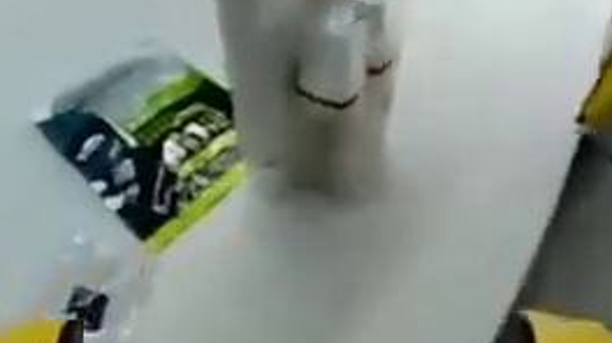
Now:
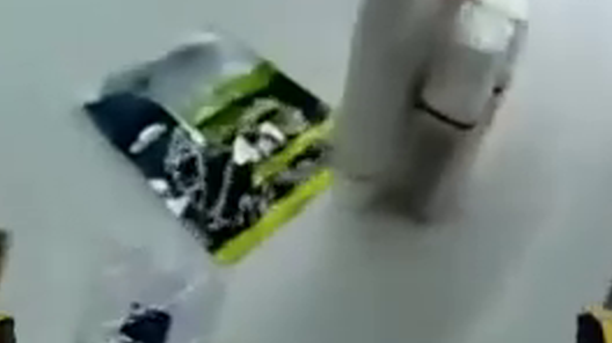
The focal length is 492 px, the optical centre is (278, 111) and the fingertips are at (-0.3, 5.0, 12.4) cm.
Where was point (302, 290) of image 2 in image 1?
[222, 268]
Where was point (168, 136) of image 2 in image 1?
[107, 144]
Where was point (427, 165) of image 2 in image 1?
[322, 145]
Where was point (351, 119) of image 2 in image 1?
[243, 110]
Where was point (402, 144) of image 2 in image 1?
[293, 128]
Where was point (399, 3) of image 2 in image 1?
[249, 0]
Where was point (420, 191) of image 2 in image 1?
[325, 171]
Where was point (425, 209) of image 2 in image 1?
[334, 188]
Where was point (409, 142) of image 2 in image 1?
[299, 126]
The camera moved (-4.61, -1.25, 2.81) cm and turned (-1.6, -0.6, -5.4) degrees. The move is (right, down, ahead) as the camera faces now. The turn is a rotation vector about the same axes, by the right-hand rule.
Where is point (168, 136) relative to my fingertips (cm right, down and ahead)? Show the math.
Match in image 1: (107, 144)
Lens distortion: too large to triangulate
Depth by eye ~ 28.9 cm
Right of the camera = (x - centre x) * depth / focal length = (168 - 278) * 28.9 / 492 = -6.5 cm
Down from the camera = (y - centre y) * depth / focal length = (136 - 111) * 28.9 / 492 = 1.5 cm
Offset = (right, down, depth) - fingertips = (-6.5, 1.5, 28.9) - (-0.3, 5.0, 12.4) = (-6.2, -3.5, 16.5) cm
Would the fingertips close on that exact spot? no
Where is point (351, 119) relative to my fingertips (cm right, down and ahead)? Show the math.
Match in image 1: (243, 110)
Lens distortion: small
Corrected for the turn = (243, 110) rotated by (1.6, 0.6, 5.4) degrees = (249, 93)
Disparity in x = 249 - 351 = -102 px
Pixels from centre = 249 - 278 = -29 px
Depth = (focal length * move right - pixels from centre * move ahead) / disparity = (492 * (-4.61) - (-29) * 2.81) / (-102) = (-2268.12 - (-81.49)) / (-102) = -2186.63 / (-102) = 21.4 cm
Right of the camera = (x - centre x) * depth / focal length = (351 - 278) * 21.4 / 492 = 3.2 cm
Down from the camera = (y - centre y) * depth / focal length = (119 - 111) * 21.4 / 492 = 0.3 cm
Offset = (right, down, depth) - fingertips = (3.2, 0.3, 21.4) - (-0.3, 5.0, 12.4) = (3.5, -4.7, 9.0) cm
Would the fingertips close on that exact spot? no
